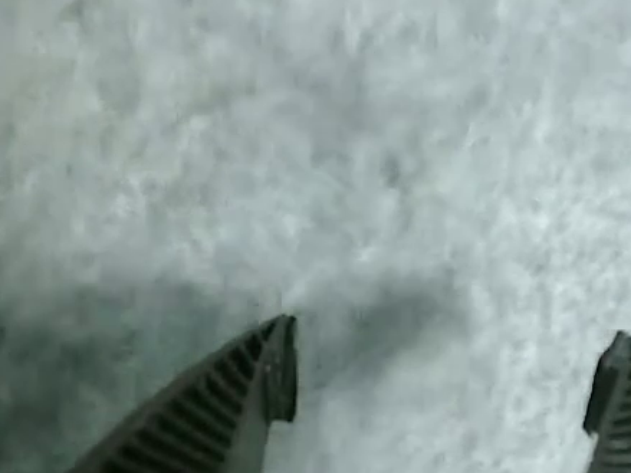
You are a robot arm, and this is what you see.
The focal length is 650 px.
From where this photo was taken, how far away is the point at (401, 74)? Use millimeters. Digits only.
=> 163
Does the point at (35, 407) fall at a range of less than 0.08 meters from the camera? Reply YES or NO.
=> NO
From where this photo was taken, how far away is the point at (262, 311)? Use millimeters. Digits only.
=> 148
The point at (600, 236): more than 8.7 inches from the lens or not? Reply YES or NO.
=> NO
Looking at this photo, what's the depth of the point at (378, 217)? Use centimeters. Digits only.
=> 15.5
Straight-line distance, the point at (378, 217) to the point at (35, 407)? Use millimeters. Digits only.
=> 85
